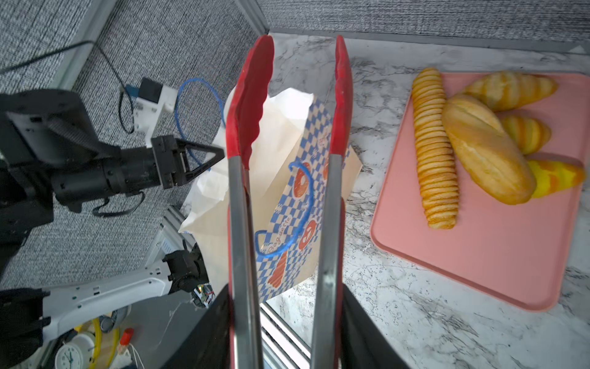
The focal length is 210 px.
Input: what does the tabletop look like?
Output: white and grey marble-look surface
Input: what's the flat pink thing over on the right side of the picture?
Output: it's a tray with bread on it.
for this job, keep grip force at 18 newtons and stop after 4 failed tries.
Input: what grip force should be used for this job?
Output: 18 newtons
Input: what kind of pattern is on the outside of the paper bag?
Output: a blue and white checkered pattern
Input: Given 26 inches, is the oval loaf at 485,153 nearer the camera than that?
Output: Yes.
